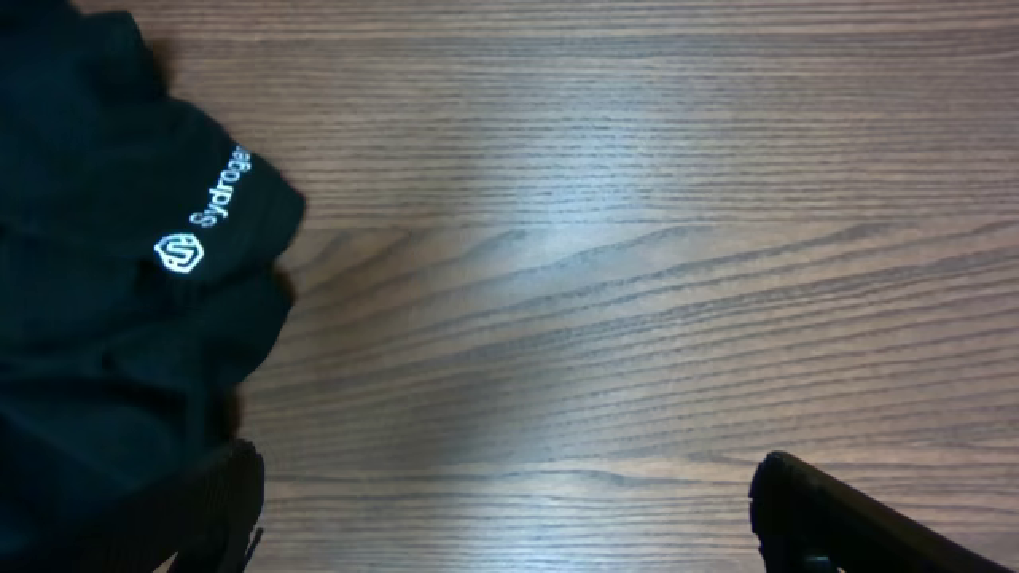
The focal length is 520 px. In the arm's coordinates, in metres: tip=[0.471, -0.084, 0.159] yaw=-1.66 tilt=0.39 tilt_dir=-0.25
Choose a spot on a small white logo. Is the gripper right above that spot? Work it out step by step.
Small white logo: at (179, 247)
Going straight down, the gripper lands at: (486, 332)
Offset right in the picture ≈ -0.125 m
Offset up in the picture ≈ 0.040 m
Picture right, in the arm's axes = (cos(yaw), sin(yaw)) = (cos(-1.66), sin(-1.66)) = (-0.089, -0.996)
Picture up, in the arm's axes = (-sin(yaw), cos(yaw)) = (0.996, -0.089)
Move = offset right × picture right + offset up × picture up = -0.125 × (-0.089, -0.996) + 0.040 × (0.996, -0.089) = (0.051, 0.121) m
Target = tip + move = (0.471, -0.084) + (0.051, 0.121) = (0.522, 0.037) m
Length of the move = √(0.051² + 0.121²) = 0.131 m
Lined up (within 0.02 m)? 0.131 ≥ 0.02, so no
